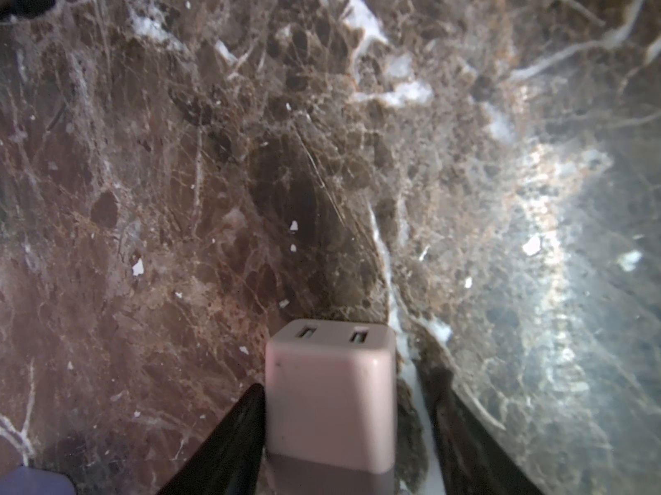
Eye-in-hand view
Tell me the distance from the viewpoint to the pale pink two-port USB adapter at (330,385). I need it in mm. ~82mm.
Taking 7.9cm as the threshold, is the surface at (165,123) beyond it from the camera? Yes.
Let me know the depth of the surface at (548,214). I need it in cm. ~8.4cm.
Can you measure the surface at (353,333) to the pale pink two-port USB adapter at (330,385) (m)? ~0.016m.
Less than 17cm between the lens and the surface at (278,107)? Yes.
